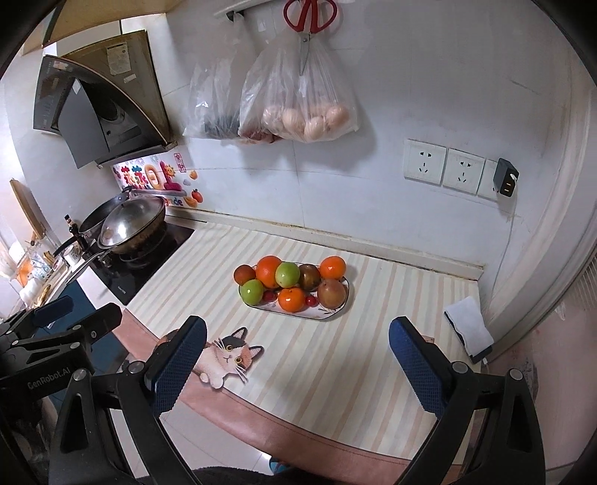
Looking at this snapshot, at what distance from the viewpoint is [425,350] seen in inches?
3.15

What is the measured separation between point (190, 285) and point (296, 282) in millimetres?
351

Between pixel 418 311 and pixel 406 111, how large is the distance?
0.453 metres

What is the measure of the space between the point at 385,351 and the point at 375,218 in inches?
13.06

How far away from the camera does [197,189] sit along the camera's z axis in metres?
0.800

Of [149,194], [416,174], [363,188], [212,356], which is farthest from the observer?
[149,194]

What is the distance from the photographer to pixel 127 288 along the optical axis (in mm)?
666

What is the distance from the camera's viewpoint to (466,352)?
0.390 m

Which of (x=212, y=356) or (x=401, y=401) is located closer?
(x=401, y=401)

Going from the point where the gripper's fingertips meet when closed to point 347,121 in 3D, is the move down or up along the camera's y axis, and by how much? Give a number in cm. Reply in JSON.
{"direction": "up", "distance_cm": 28.3}

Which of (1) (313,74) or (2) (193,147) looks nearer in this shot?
(1) (313,74)

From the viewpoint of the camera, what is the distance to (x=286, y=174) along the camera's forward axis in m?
0.600

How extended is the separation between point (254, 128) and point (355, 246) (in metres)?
0.421

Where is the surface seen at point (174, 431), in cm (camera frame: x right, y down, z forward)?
(-70.3, 102.3, 88.5)

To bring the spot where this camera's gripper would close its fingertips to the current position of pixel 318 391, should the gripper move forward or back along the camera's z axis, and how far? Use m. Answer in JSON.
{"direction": "forward", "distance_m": 0.273}

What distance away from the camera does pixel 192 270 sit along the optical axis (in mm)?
698

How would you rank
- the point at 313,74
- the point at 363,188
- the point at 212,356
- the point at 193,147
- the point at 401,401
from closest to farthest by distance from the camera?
the point at 313,74, the point at 401,401, the point at 212,356, the point at 363,188, the point at 193,147

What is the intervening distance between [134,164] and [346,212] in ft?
3.393

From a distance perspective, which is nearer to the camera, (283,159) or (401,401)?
(401,401)

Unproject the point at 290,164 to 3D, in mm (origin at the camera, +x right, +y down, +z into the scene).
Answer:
(-16, -231, 570)

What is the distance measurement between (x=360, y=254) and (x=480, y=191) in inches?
15.04

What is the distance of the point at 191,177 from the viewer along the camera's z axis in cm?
76.6

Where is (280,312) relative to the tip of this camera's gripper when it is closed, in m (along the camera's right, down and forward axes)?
(-0.040, 0.103, 0.410)

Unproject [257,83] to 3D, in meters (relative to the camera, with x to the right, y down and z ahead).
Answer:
(-0.076, -0.328, 0.352)

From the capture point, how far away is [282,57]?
31.7cm

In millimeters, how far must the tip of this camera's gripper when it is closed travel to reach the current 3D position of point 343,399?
367

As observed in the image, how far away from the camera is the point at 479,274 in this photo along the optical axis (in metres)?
0.507
